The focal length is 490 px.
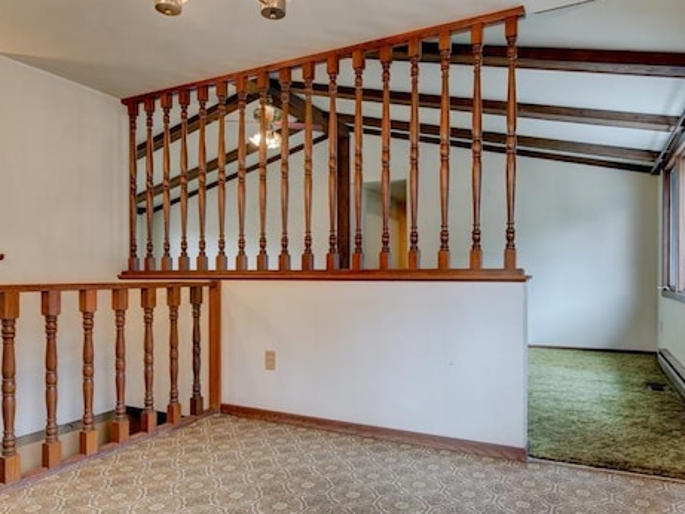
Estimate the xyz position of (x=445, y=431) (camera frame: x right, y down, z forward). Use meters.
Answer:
(0.56, 0.96, 2.61)

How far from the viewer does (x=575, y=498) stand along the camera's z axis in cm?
197

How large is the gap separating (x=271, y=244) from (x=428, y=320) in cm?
450

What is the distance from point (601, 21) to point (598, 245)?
3.74 m

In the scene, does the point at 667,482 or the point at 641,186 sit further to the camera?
the point at 641,186

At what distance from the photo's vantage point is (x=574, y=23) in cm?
271

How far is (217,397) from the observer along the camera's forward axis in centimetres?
333

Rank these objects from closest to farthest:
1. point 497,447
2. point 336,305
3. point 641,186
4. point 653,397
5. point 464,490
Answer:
point 464,490 < point 497,447 < point 336,305 < point 653,397 < point 641,186

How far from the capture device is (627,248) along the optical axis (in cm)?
565

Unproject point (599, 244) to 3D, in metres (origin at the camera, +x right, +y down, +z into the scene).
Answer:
(3.08, -0.15, 5.77)

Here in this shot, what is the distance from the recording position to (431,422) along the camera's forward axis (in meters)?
2.65

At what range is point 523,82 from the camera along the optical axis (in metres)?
3.63

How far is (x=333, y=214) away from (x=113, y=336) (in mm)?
2073

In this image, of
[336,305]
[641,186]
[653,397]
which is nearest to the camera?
[336,305]

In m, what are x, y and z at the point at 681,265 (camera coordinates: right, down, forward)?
(3.10, 0.08, 4.38)

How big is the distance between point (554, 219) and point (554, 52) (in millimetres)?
3260

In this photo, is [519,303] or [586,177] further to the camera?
[586,177]

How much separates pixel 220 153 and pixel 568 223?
14.3 ft

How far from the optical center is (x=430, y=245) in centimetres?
647

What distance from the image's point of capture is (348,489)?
2074 mm

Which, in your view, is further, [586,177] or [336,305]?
[586,177]

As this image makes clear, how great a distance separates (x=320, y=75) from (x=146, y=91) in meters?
1.37

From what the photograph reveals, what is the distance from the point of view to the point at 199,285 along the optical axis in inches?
128
